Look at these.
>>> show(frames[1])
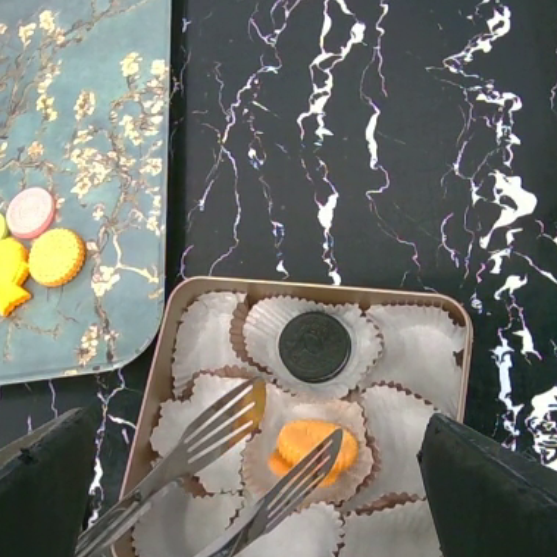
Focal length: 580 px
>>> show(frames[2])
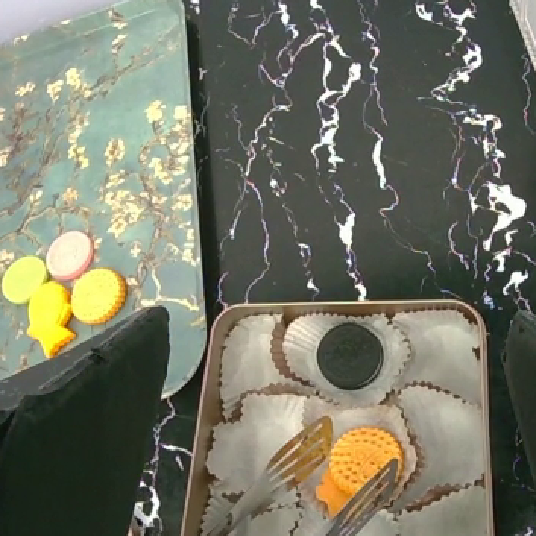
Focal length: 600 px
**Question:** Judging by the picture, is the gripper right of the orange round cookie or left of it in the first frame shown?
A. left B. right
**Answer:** B

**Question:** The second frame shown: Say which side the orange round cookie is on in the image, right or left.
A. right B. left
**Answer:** A

